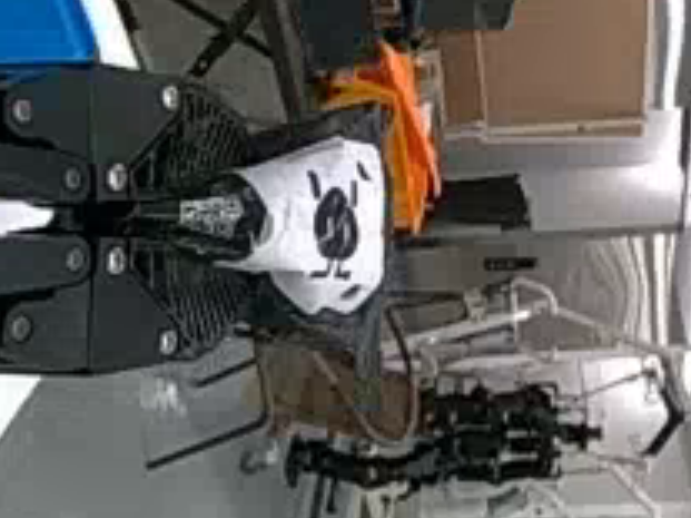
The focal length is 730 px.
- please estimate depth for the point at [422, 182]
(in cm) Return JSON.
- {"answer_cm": 149.6}
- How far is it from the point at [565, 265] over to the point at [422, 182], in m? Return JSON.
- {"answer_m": 3.862}
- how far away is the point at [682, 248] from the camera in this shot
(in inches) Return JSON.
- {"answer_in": 193.0}
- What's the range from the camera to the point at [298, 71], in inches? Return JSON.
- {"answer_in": 49.7}
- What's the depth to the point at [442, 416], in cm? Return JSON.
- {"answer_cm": 317.4}
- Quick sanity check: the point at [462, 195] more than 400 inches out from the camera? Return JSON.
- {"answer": false}
